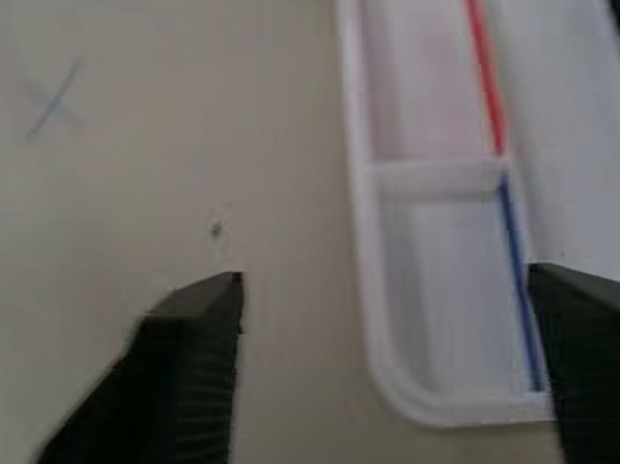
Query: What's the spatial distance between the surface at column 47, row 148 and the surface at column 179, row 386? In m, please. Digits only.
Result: 0.16
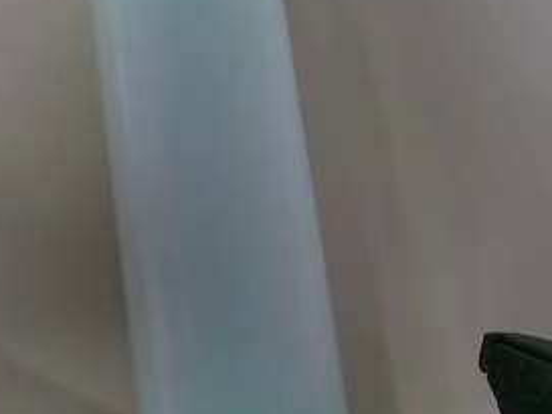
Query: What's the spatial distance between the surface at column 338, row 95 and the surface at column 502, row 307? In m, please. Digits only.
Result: 0.04
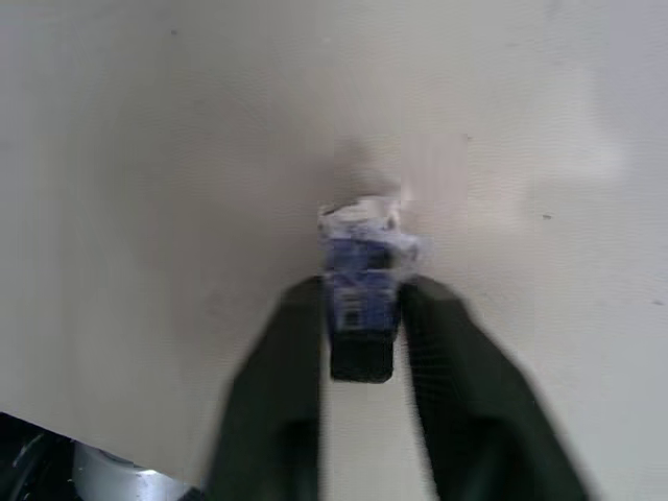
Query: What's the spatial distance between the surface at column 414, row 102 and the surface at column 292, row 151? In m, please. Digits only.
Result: 0.03
